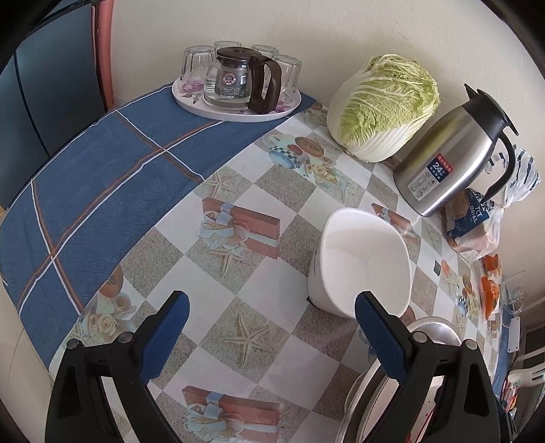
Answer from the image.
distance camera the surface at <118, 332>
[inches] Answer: approx. 5.5 inches
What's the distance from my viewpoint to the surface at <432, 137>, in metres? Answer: approx. 0.264 metres
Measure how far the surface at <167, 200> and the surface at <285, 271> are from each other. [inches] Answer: approx. 6.2 inches
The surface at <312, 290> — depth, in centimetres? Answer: approx. 19.4 centimetres
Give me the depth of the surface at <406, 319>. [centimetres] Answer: approx. 21.9 centimetres
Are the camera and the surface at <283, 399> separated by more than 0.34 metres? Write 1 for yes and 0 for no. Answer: 0
